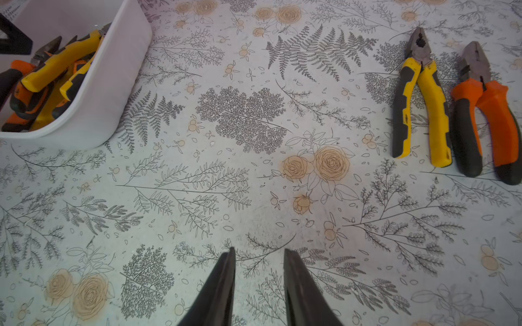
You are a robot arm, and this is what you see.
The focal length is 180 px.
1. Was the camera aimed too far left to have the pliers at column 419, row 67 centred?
Yes
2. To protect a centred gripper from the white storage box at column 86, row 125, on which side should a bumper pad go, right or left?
Left
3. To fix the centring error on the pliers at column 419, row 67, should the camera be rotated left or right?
Right
